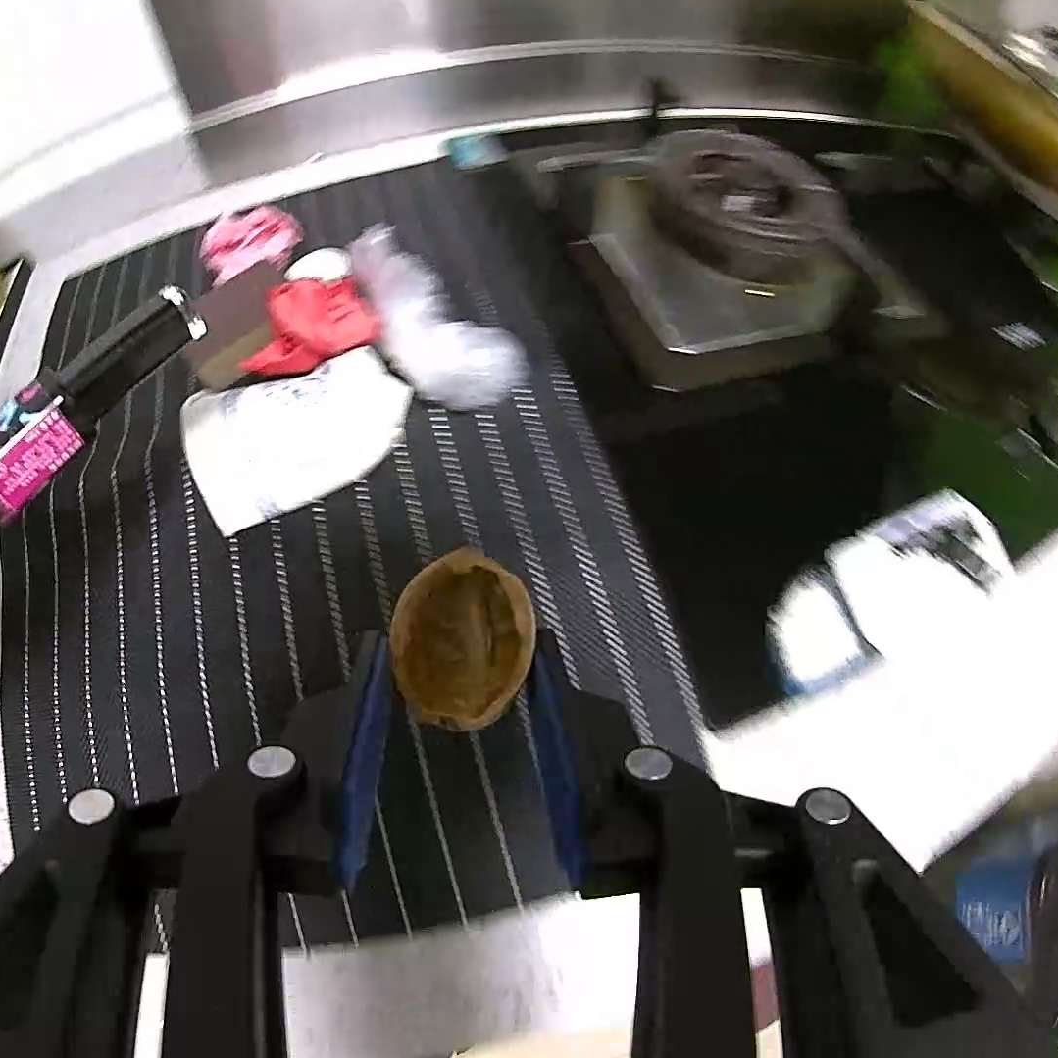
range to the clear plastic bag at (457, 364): 240 mm
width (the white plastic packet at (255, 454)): 53 mm
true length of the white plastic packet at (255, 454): 98 mm
